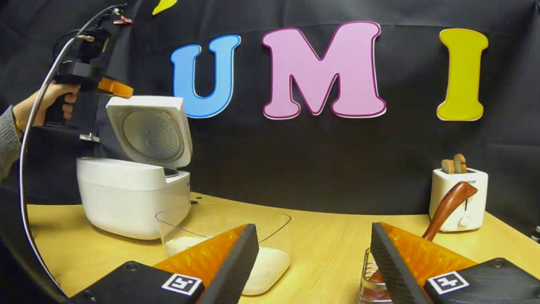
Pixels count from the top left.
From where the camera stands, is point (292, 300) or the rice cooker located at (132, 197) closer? That would be point (292, 300).
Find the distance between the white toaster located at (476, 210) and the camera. Close to 366 millimeters.
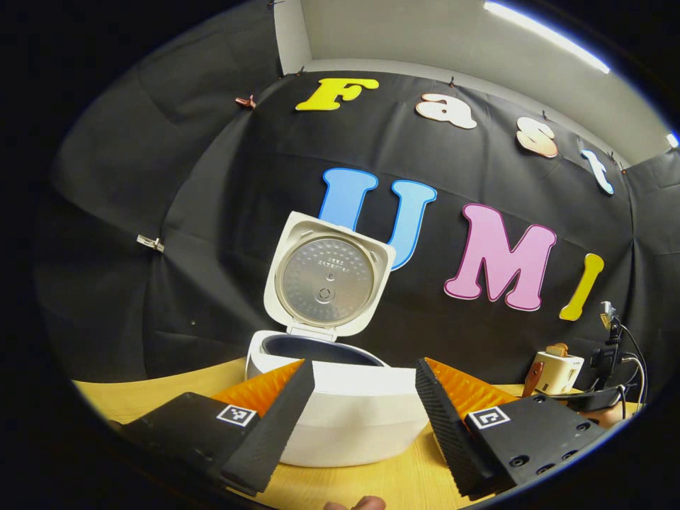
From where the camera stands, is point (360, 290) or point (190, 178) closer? That would be point (360, 290).
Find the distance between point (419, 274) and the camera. Close to 577 millimeters.
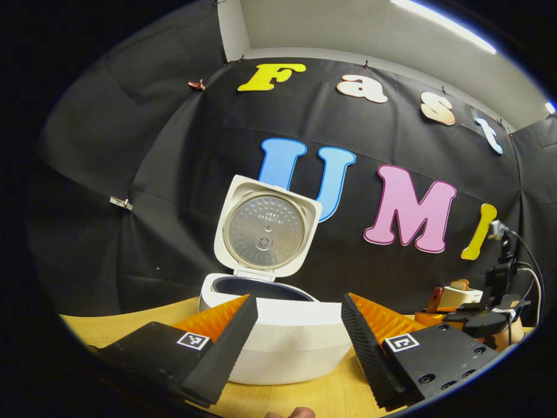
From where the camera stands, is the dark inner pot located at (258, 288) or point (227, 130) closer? That would be the dark inner pot located at (258, 288).
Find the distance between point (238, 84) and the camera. Close to 759 millimeters.
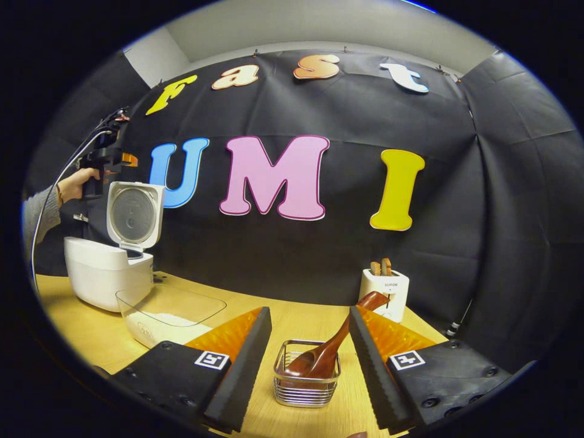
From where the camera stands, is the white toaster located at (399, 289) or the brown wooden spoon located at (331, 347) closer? That would be the brown wooden spoon.
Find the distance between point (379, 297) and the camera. Close to 216 millimeters.
